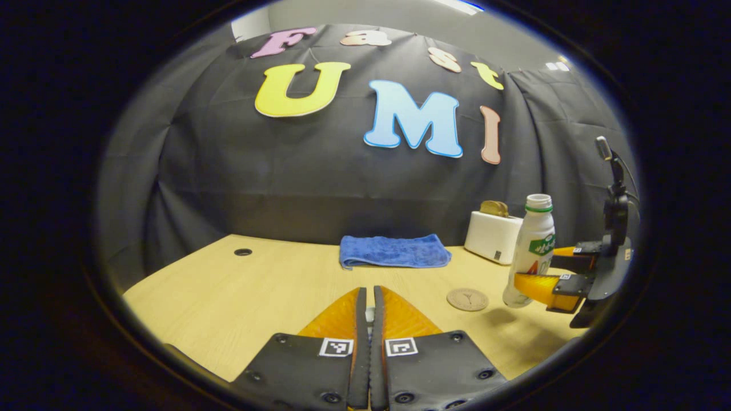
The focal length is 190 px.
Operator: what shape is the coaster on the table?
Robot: It's a flat, round disc.
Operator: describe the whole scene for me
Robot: Two orange and black gripper jaws sit at the bottom of a fisheye view, pointing at a light wood table. On the table are a folded blue towel, a white toaster and a round coaster, while another gripper on the right holds a white bottle with a green label. Behind it all hangs a black cloth with colorful letters reading Fast UMI.
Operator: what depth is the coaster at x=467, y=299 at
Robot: Around 28.4 centimeters.
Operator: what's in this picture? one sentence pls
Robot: A fisheye view over a gripper's closed jaws shows a light wooden table with a few household items, a second gripper holding a bottle on the right, and a black cloth backdrop with colorful letters.
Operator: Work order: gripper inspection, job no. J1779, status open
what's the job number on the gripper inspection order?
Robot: The job number is J1779.
